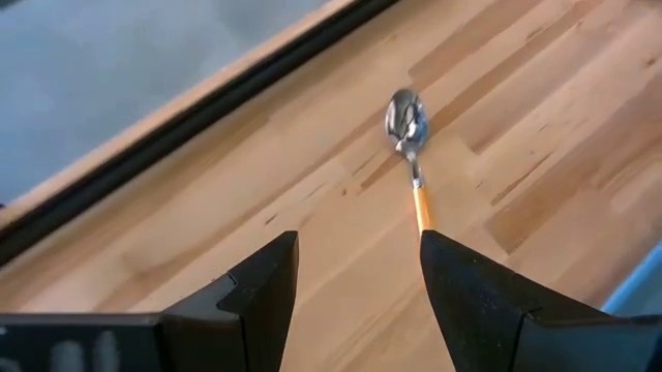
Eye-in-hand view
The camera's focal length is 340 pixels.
sideways and vertical correction to aim the gripper at the spoon?
right by 6.1 centimeters, up by 0.6 centimeters

Along the approach axis only, how far from the fingertips to the spoon?
approximately 23.7 centimeters

